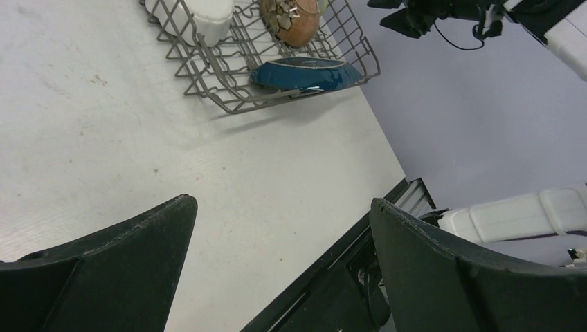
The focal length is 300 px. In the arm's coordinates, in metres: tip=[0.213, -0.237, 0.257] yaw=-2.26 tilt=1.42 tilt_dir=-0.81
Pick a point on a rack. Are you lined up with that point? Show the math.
Rack: pixel (243, 51)
Spot straight below the gripper: (138, 267)
Error right in the image ≈ 0.080 m
Error up in the image ≈ 0.378 m
Image right, in the arm's axes = (cos(yaw), sin(yaw)) = (cos(-2.26), sin(-2.26)) = (-0.636, -0.772)
Image up, in the arm's axes = (-sin(yaw), cos(yaw)) = (0.772, -0.636)
Move = error right × image right + error up × image up = 0.080 × (-0.636, -0.772) + 0.378 × (0.772, -0.636) = (0.241, -0.302) m
Goal = tip + move = (0.213, -0.237) + (0.241, -0.302) = (0.454, -0.539) m
Length of the move = √(0.241² + (-0.302)²) = 0.386 m
Lined up (within 0.02 m)? 0.386 ≥ 0.02, so no
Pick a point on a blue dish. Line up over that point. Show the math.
Blue dish: pixel (309, 74)
Spot straight below the gripper: (138, 267)
Error right in the image ≈ 0.158 m
Error up in the image ≈ 0.307 m
Image right, in the arm's axes = (cos(yaw), sin(yaw)) = (cos(-2.26), sin(-2.26)) = (-0.636, -0.772)
Image up, in the arm's axes = (-sin(yaw), cos(yaw)) = (0.772, -0.636)
Move = error right × image right + error up × image up = 0.158 × (-0.636, -0.772) + 0.307 × (0.772, -0.636) = (0.137, -0.317) m
Goal = tip + move = (0.213, -0.237) + (0.137, -0.317) = (0.350, -0.554) m
Length of the move = √(0.137² + (-0.317)²) = 0.345 m
Lined up to begin with (within 0.02 m)? 0.345 ≥ 0.02, so no
